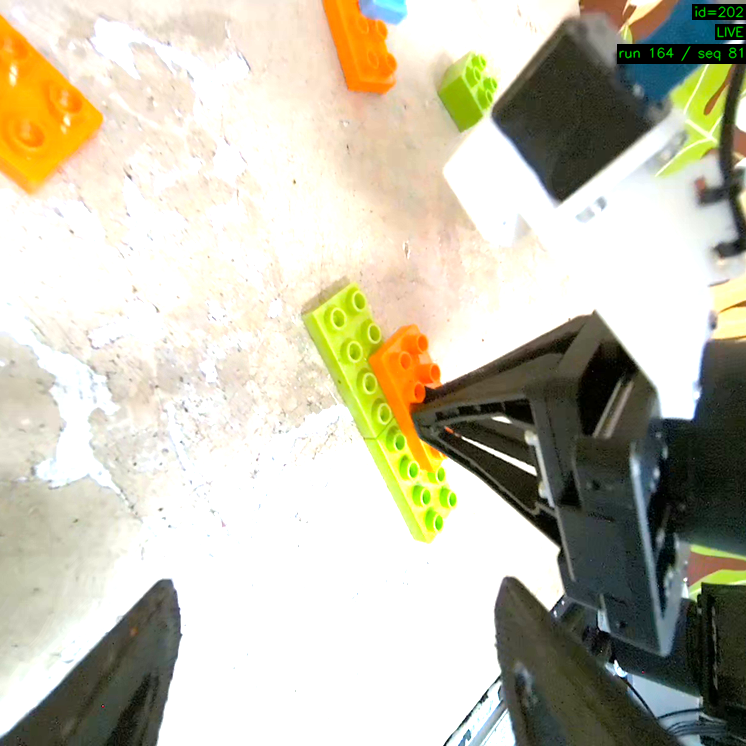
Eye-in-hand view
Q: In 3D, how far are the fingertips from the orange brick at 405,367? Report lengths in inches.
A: 4.7 inches.
